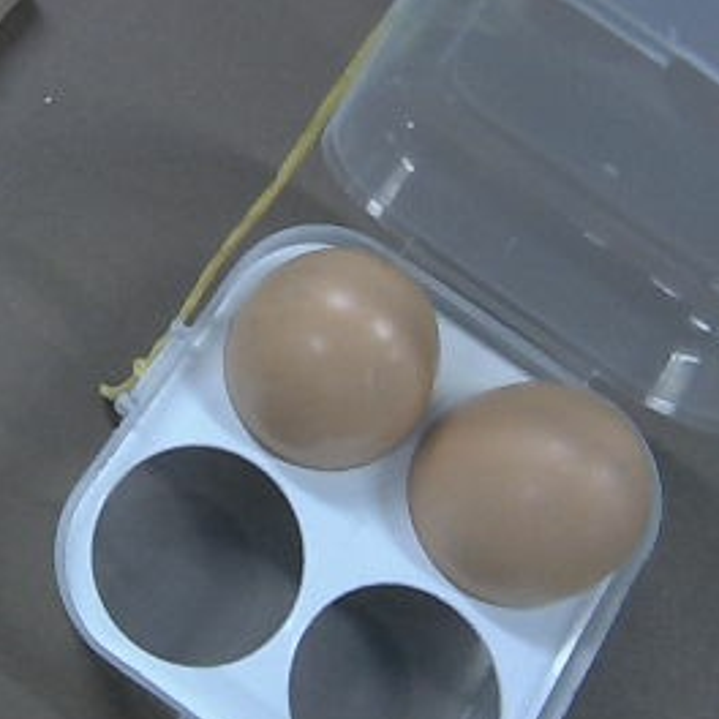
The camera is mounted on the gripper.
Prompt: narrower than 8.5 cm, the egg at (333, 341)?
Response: Yep.

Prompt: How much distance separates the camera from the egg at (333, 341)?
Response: About 0.240 m.

